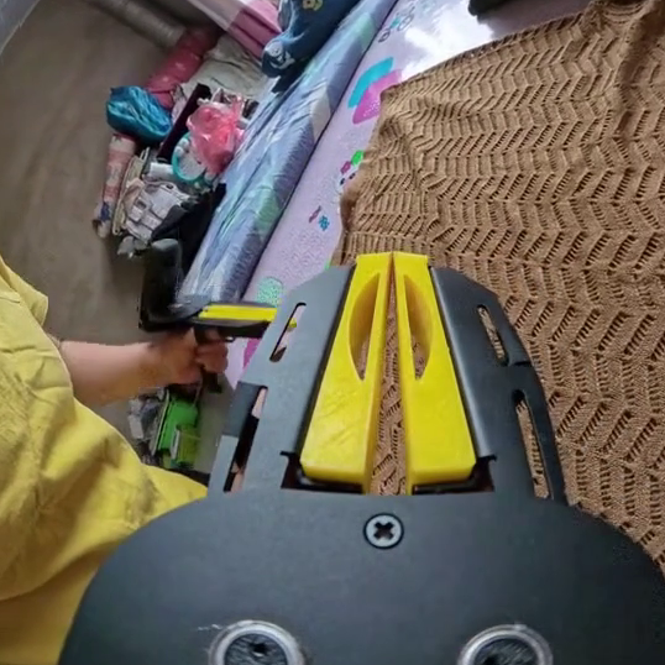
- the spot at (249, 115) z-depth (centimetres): 164.9
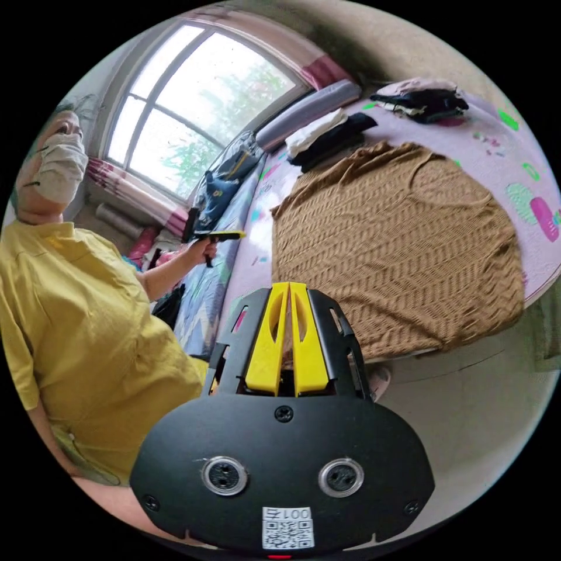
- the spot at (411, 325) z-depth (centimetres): 23.2
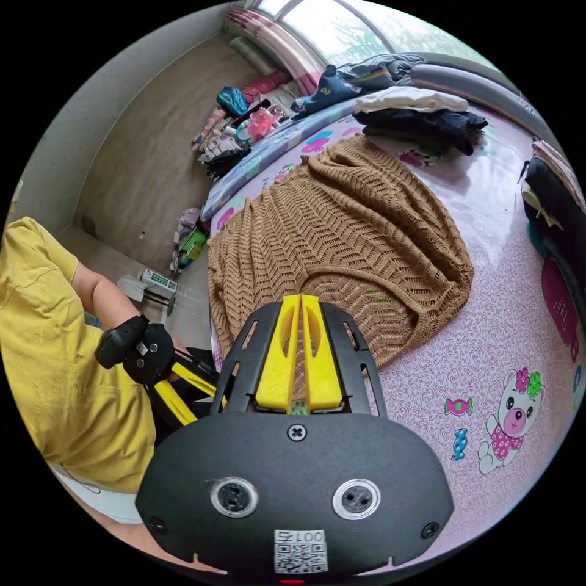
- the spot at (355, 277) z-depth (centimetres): 27.7
